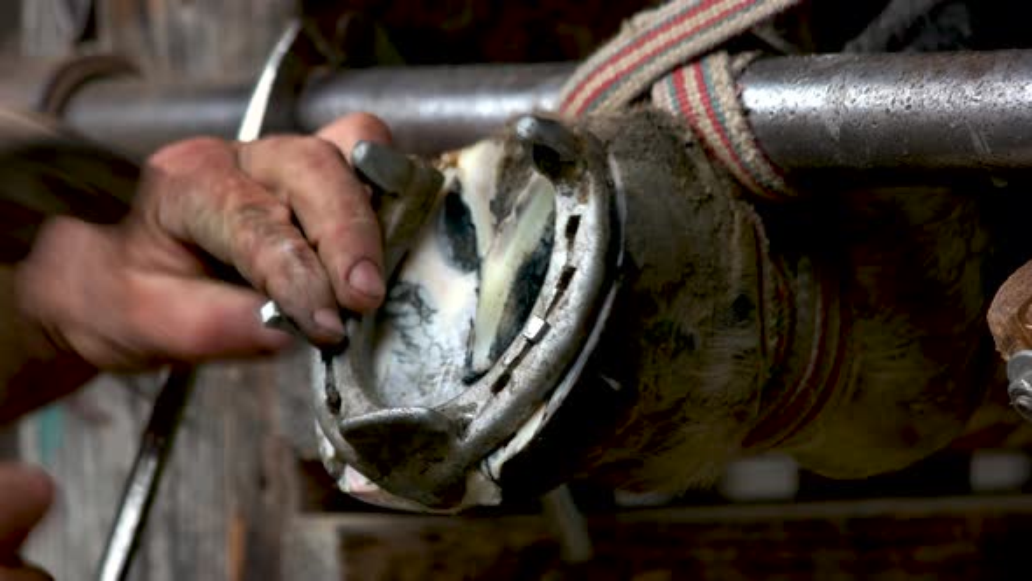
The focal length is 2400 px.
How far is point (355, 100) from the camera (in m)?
1.264
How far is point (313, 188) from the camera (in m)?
0.958
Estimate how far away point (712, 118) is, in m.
0.943
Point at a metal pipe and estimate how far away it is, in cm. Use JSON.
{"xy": [368, 90], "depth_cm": 126.2}
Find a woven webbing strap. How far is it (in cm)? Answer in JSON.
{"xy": [721, 119], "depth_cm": 94.0}
